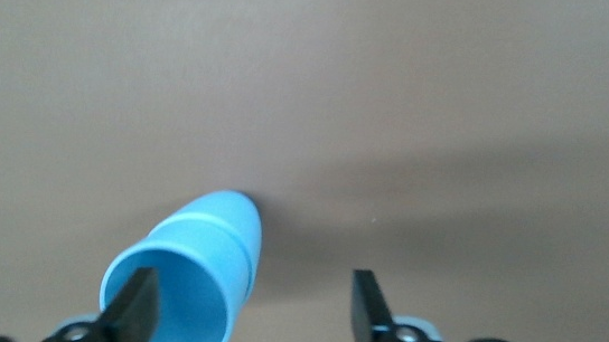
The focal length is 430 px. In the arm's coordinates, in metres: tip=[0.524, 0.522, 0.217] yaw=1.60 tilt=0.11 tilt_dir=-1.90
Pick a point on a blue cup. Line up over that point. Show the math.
Blue cup: pixel (203, 252)
Going straight down, the gripper lands at: (297, 179)
Offset right in the picture: about -0.039 m
Offset up in the picture: about -0.010 m
Picture right, in the arm's axes = (cos(yaw), sin(yaw)) = (cos(1.60), sin(1.60)) = (-0.029, 1.000)
Picture up, in the arm's axes = (-sin(yaw), cos(yaw)) = (-1.000, -0.029)
Move = offset right * picture right + offset up * picture up = -0.039 * (-0.029, 1.000) + (-0.010) * (-1.000, -0.029) = (0.011, -0.039) m
Target = tip + move = (0.524, 0.522) + (0.011, -0.039) = (0.535, 0.483) m
Length of the move = sqrt(0.011^2 + (-0.039)^2) = 0.041 m
Lined up before the move (within 0.02 m)? 0.041 >= 0.02, so no
